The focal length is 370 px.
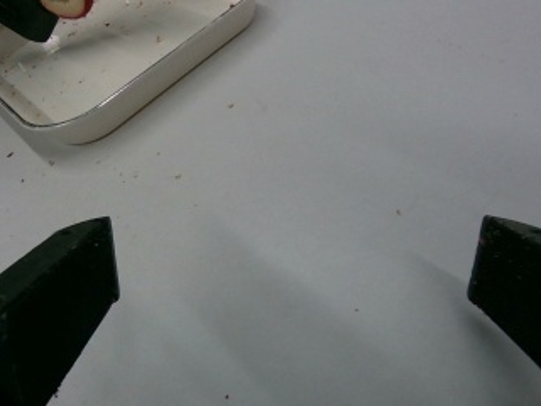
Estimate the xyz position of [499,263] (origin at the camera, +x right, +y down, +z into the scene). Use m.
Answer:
(0.048, 0.013, 0.078)

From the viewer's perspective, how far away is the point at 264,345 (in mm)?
107

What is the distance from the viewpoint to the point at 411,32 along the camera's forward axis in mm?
179

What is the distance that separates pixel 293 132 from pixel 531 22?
0.391 ft

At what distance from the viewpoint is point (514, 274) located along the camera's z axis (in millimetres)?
75

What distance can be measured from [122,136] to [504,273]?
161mm

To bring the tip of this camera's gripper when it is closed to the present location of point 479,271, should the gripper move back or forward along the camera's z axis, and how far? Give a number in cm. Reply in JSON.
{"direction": "back", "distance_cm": 2.9}

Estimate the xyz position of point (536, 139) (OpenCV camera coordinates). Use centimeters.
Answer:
(9.3, -2.2, 13.1)

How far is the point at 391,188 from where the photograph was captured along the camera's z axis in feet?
0.428

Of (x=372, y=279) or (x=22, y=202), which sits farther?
(x=22, y=202)

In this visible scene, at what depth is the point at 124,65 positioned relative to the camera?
20.4 cm

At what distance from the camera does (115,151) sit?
0.552 feet

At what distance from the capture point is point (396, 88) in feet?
0.521

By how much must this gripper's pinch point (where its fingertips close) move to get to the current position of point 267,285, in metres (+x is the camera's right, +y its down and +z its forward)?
(-0.006, 0.020, 0.005)

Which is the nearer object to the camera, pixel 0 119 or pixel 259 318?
pixel 259 318

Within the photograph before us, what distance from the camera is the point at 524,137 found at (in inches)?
5.22

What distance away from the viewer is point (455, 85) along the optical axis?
6.05 inches

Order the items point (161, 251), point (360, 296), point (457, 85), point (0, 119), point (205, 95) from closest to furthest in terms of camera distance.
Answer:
1. point (360, 296)
2. point (161, 251)
3. point (457, 85)
4. point (205, 95)
5. point (0, 119)

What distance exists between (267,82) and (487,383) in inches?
5.69

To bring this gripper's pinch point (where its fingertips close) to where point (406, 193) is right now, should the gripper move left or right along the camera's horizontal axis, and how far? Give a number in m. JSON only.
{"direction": "right", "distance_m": 0.042}

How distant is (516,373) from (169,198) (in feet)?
0.402

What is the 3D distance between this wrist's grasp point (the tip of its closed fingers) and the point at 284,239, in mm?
15

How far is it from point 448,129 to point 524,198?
1.46 inches

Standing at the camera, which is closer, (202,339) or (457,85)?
(202,339)

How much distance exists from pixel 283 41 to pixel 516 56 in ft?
0.350

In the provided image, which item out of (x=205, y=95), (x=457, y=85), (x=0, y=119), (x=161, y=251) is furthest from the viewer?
(x=0, y=119)

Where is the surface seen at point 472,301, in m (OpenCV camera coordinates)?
(0.055, 0.027, 0.101)
